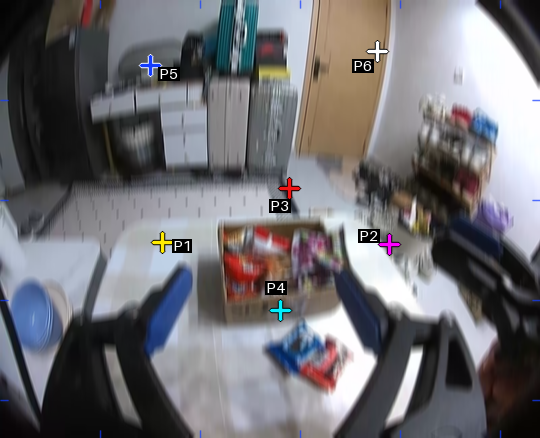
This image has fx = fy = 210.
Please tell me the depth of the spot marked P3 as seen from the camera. 1734 millimetres
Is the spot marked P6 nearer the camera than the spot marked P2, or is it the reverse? the spot marked P2
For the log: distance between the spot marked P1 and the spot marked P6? 2793 millimetres
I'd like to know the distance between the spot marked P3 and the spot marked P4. 1484 millimetres
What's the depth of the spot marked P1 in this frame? 471 millimetres
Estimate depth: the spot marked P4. 305 millimetres
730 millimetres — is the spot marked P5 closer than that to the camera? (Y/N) N
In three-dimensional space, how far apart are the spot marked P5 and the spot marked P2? 2381 millimetres
